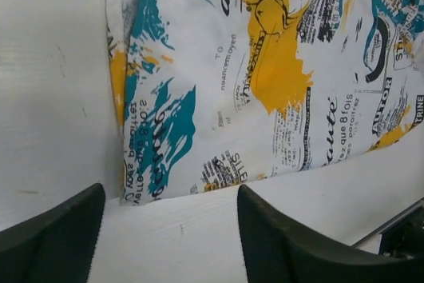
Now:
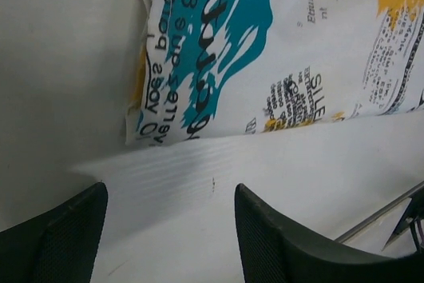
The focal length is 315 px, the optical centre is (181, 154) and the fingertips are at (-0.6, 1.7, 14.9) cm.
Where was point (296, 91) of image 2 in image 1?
[222, 165]
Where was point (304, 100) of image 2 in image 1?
[229, 170]
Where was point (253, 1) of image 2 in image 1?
[182, 123]
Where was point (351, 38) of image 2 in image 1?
[254, 130]
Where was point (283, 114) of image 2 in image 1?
[215, 180]
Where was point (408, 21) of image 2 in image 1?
[295, 112]
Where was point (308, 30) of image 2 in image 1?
[220, 131]
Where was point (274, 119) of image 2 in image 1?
[209, 183]
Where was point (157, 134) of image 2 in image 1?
[134, 199]
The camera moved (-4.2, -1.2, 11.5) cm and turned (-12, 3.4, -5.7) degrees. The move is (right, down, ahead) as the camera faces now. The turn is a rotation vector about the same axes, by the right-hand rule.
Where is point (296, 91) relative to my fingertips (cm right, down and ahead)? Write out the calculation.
Same point in image 1: (222, 165)
Lens distortion: small
Corrected for the turn = (222, 165) rotated by (12, -3.4, 5.7) degrees = (206, 102)
Disparity in x = 206 - 296 = -90 px
Pixels from centre = 206 - 181 = 25 px
Depth = (focal length * move right - pixels from centre * move ahead) / disparity = (315 * (-4.2) - 25 * 11.5) / (-90) = (-1323 - 287.5) / (-90) = -1610.5 / (-90) = 17.9 cm
Right of the camera = (x - centre x) * depth / focal length = (296 - 181) * 17.9 / 315 = 6.5 cm
Down from the camera = (y - centre y) * depth / focal length = (91 - 154) * 17.9 / 315 = -3.6 cm
From the fingertips = (right, down, depth) - fingertips = (6.5, -3.6, 17.9) - (-0.6, 1.7, 14.9) = (7.1, -5.3, 3.0) cm
Between the fingers? no
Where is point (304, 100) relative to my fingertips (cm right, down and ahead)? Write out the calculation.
Same point in image 1: (229, 170)
Lens distortion: small
Corrected for the turn = (229, 170) rotated by (12, -3.4, 5.7) degrees = (212, 108)
Disparity in x = 212 - 304 = -92 px
Pixels from centre = 212 - 181 = 31 px
Depth = (focal length * move right - pixels from centre * move ahead) / disparity = (315 * (-4.2) - 31 * 11.5) / (-92) = (-1323 - 356.5) / (-92) = -1679.5 / (-92) = 18.3 cm
Right of the camera = (x - centre x) * depth / focal length = (304 - 181) * 18.3 / 315 = 7.1 cm
Down from the camera = (y - centre y) * depth / focal length = (100 - 154) * 18.3 / 315 = -3.1 cm
From the fingertips = (right, down, depth) - fingertips = (7.1, -3.1, 18.3) - (-0.6, 1.7, 14.9) = (7.7, -4.8, 3.4) cm
Between the fingers? no
